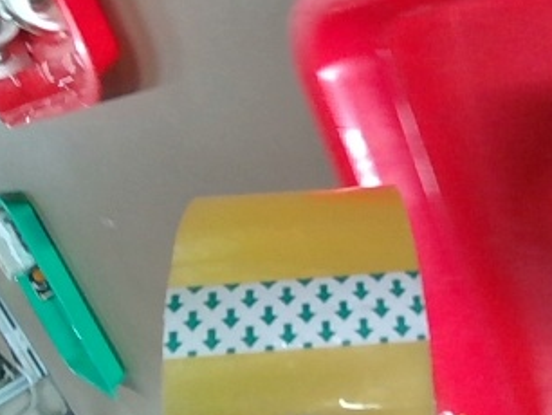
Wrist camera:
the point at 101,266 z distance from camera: 851 mm.
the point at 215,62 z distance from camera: 403 mm.
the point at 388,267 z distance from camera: 135 mm.
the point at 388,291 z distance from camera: 133 mm.
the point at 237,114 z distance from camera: 411 mm.
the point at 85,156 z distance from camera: 686 mm.
